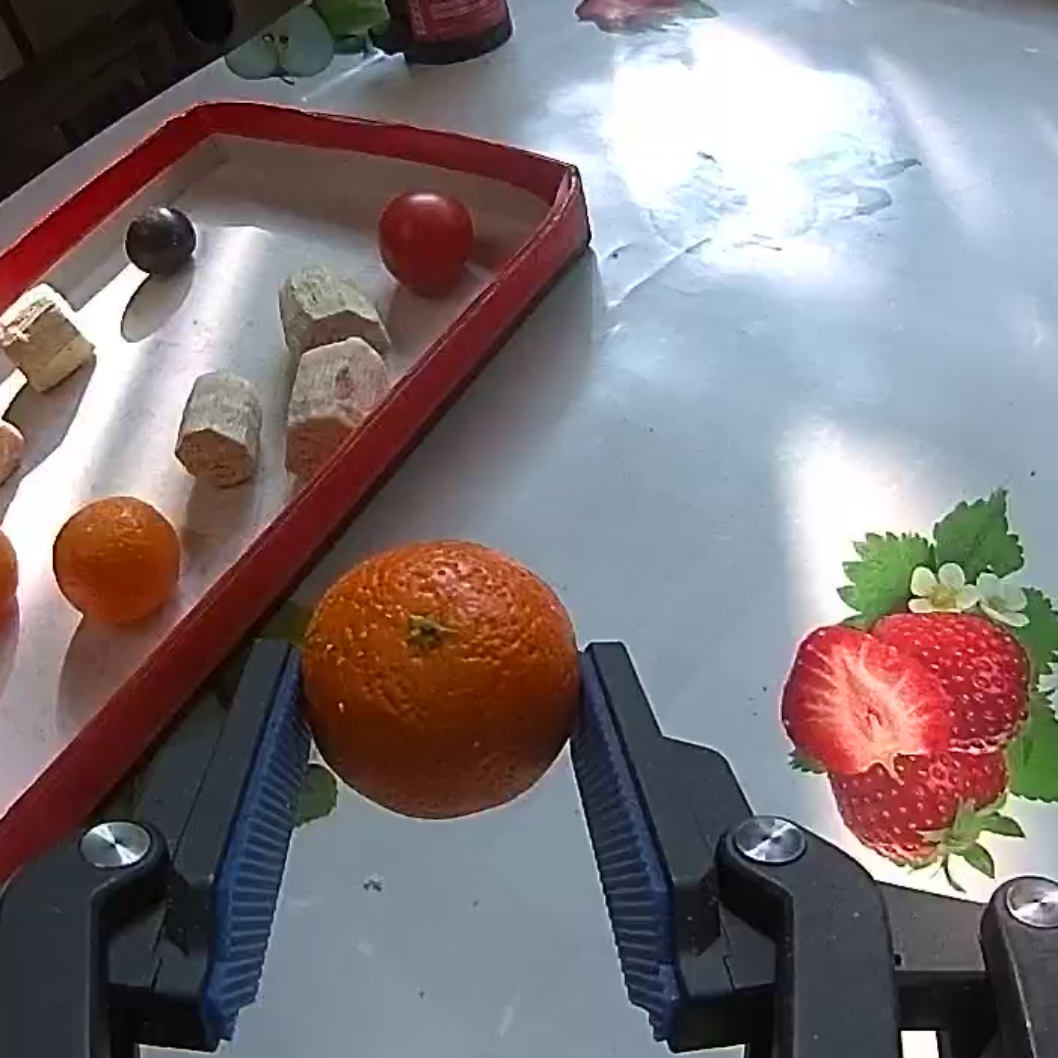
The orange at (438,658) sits 4.2 inches from the camera.
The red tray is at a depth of 8.4 inches.
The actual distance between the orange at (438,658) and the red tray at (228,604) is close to 4.7 inches.
